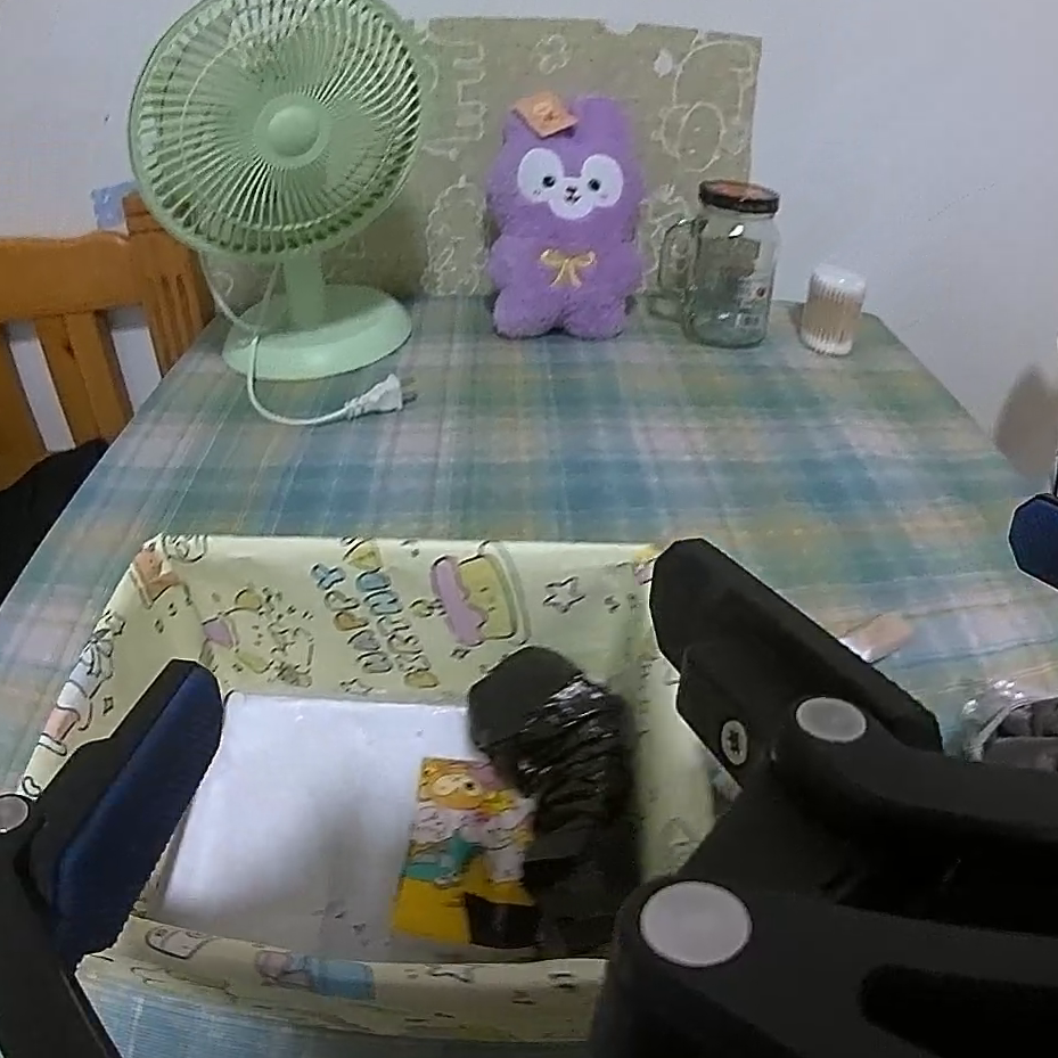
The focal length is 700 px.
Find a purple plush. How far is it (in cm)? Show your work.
Location: (567, 196)
Edges: (493, 217), (638, 217)
Apparent span = 638 - 493 = 145 px
Physical span ~ 12.8 cm
Distance from the camera = focal length * physical span / apparent span = 700 * 12.8 / 145 = 61.8 cm
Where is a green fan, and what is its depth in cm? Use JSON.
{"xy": [276, 108], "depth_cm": 40.1}
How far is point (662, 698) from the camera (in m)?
0.20
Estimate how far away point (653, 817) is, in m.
0.18
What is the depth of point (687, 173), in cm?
63.0
